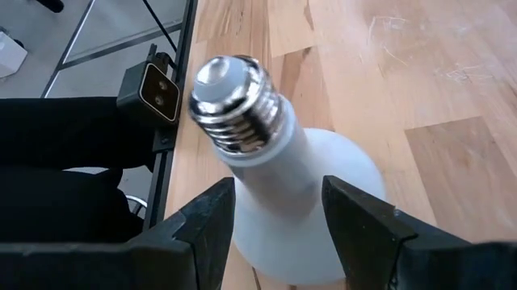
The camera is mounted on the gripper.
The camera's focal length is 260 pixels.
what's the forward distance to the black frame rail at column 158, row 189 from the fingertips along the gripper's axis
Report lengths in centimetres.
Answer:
~10 cm
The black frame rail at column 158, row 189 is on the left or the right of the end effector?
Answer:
Left
